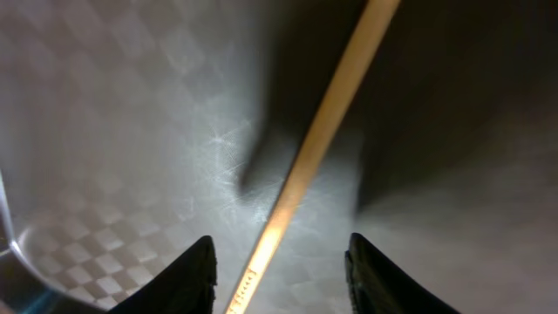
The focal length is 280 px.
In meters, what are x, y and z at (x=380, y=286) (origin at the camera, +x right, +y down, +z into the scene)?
(0.024, 0.030, 0.065)

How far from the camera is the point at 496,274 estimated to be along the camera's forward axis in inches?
4.23

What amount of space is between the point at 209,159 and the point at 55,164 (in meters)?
0.072

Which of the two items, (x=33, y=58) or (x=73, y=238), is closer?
(x=33, y=58)

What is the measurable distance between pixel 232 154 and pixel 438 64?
7.3 cm

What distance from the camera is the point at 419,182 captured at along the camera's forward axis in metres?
0.097

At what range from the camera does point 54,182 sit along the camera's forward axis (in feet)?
0.413

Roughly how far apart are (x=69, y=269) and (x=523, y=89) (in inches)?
8.31

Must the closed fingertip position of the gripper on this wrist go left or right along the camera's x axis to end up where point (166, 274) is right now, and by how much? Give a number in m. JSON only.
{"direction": "left", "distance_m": 0.026}

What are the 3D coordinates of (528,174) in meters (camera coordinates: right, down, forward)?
(0.081, 0.006, 0.090)

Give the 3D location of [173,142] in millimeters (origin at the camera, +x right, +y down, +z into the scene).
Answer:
(-39, -5, 107)

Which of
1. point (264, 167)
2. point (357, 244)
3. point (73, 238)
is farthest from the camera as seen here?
point (73, 238)

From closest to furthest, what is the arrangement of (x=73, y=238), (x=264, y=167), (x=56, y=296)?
(x=264, y=167) < (x=73, y=238) < (x=56, y=296)

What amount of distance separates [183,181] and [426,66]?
0.311 feet

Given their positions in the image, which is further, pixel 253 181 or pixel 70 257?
pixel 70 257

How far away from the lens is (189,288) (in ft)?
0.225

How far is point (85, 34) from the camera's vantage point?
0.313ft

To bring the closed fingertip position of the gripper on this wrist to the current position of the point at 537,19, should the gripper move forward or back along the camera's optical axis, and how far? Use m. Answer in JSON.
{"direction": "back", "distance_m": 0.021}

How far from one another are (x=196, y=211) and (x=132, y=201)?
0.098ft

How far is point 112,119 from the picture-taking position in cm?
10.7

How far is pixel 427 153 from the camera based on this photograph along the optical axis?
0.093 meters

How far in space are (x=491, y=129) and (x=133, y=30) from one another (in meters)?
0.118

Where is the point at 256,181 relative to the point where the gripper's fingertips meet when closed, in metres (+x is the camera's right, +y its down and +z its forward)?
(-0.007, -0.025, 0.013)

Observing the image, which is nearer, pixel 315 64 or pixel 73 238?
pixel 315 64

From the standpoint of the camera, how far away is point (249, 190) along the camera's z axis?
110 millimetres

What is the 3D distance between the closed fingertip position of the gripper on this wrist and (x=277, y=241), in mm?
24

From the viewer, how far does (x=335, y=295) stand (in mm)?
126
